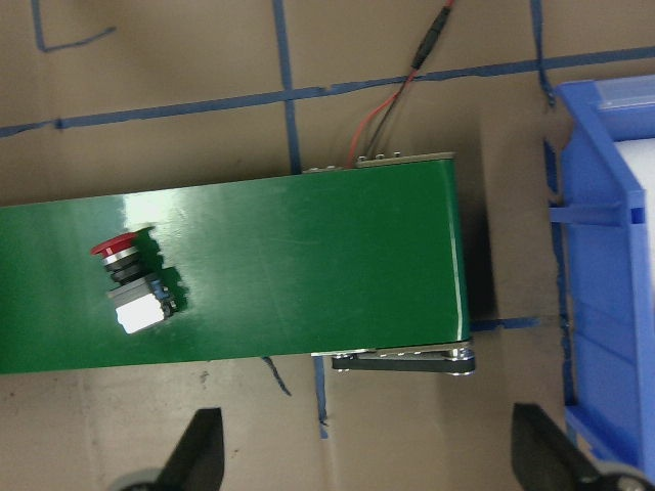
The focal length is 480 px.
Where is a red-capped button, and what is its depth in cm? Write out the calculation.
Pixel: (121, 242)
Edge pixels: (92, 254), (136, 236)
Size in the image = √((136 - 92)² + (254 - 236)²) = 48 px
Physical size ≈ 3.8 cm
Depth = focal length × physical size / size in the image = 480 × 3.8 / 48 = 38.0 cm
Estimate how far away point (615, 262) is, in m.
0.34
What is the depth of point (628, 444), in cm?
35.1
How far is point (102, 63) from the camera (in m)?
0.46
